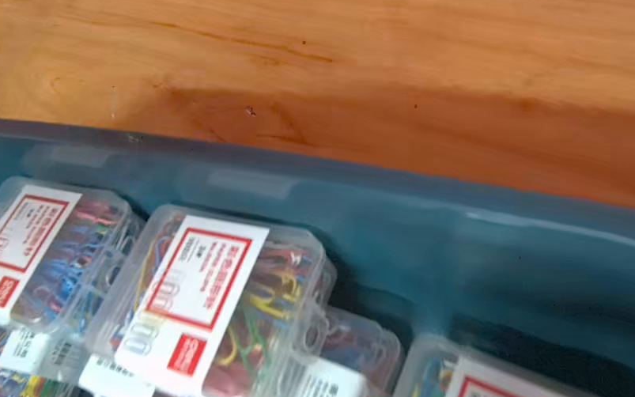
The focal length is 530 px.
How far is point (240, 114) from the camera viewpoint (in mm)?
285

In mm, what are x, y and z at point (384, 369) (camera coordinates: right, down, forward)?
(22, 49, 163)

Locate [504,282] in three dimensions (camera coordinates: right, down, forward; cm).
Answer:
(5.1, 2.1, 13.8)

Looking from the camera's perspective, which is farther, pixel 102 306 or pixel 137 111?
pixel 137 111

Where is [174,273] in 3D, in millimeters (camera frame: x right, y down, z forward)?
(-45, 23, 181)

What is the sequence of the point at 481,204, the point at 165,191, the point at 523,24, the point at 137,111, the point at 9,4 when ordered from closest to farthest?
the point at 481,204 → the point at 165,191 → the point at 523,24 → the point at 137,111 → the point at 9,4

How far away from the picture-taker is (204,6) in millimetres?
346

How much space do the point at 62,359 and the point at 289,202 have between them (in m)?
0.124

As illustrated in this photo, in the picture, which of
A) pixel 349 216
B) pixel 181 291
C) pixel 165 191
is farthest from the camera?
pixel 165 191

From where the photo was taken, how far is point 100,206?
8.52 inches

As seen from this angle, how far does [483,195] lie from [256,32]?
0.729ft

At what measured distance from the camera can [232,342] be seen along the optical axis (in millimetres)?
161

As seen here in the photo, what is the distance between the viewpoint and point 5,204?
9.43 inches

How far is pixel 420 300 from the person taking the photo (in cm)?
17.3

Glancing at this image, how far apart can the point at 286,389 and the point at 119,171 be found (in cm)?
9.7

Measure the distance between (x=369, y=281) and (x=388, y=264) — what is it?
0.063 feet

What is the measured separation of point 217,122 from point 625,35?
0.654 ft

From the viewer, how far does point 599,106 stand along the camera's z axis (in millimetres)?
194

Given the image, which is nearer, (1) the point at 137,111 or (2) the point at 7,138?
(2) the point at 7,138

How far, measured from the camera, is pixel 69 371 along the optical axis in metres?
0.222

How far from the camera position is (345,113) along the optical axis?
0.829 feet

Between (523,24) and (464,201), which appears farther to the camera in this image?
(523,24)

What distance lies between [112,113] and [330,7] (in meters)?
0.143
